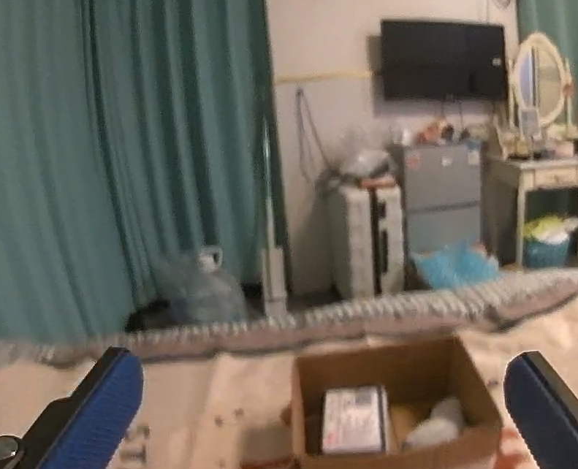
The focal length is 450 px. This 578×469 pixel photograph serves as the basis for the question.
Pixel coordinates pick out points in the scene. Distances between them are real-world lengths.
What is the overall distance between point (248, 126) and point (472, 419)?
2.021 meters

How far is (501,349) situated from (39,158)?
5.158ft

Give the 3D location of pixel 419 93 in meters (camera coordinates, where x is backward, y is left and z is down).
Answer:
(-2.201, -0.675, -0.734)

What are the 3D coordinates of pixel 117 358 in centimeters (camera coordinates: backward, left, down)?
(-10.4, 4.3, 3.1)

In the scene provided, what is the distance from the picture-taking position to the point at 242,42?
216.6cm

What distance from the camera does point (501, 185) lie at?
2.182 metres

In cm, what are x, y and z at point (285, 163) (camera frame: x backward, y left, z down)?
(-232.0, 2.0, -36.8)

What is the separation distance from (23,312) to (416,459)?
1.313 metres

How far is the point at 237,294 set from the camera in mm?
1934

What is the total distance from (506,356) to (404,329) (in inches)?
7.19

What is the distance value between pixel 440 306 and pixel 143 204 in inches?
73.86

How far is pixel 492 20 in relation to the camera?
2.139m

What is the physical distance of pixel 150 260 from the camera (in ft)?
7.913

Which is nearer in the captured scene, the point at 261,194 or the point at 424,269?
the point at 424,269

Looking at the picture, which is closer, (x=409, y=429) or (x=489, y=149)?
(x=409, y=429)

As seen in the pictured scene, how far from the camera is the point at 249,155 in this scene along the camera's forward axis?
2321 mm

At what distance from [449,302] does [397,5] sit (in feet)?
6.124

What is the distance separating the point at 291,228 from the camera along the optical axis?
2.408m

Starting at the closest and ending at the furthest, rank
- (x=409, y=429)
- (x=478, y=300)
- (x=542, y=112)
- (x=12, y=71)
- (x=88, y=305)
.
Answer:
(x=409, y=429)
(x=478, y=300)
(x=12, y=71)
(x=88, y=305)
(x=542, y=112)

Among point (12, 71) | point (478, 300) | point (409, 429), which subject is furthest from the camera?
point (12, 71)

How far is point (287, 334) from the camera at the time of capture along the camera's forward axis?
30.24 inches

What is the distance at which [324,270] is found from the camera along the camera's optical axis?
247.0cm
